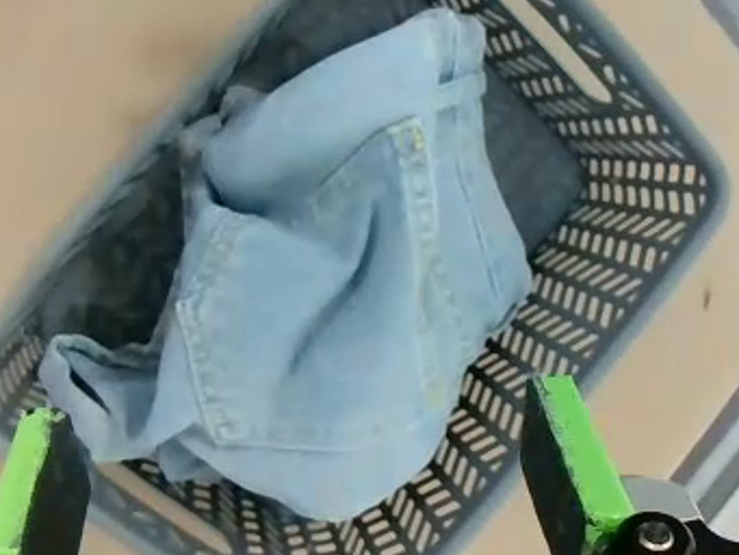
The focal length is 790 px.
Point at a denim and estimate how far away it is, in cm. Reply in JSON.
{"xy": [352, 269], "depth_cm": 30.5}
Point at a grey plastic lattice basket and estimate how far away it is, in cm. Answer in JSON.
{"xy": [612, 183], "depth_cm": 44.4}
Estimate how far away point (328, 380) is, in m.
0.302
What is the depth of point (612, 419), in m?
0.504
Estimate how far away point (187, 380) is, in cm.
29.4
